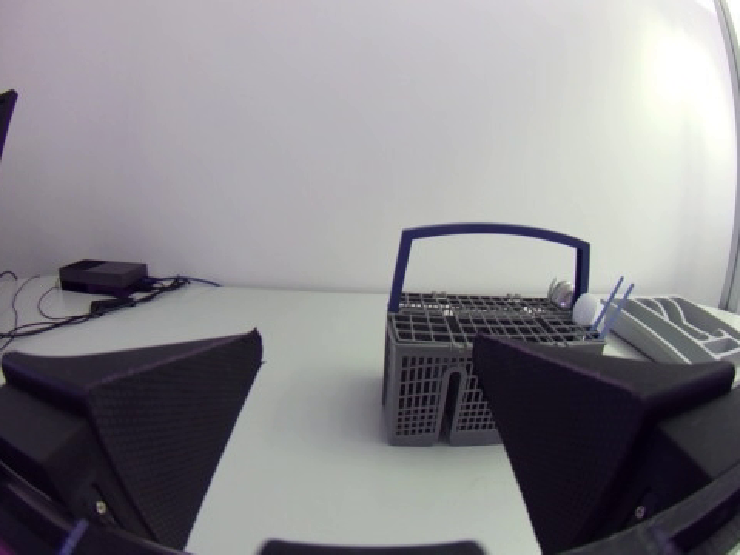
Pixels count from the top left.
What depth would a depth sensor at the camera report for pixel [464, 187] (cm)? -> 76.0 centimetres.
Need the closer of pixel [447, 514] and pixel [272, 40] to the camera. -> Pixel [447, 514].
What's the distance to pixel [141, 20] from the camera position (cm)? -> 59.8 centimetres.
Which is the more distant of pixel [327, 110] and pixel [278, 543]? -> Pixel [327, 110].
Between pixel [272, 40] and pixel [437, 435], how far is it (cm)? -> 82.8 centimetres.
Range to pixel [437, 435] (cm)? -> 32.1 centimetres.
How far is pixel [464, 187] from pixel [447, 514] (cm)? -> 67.7 centimetres.
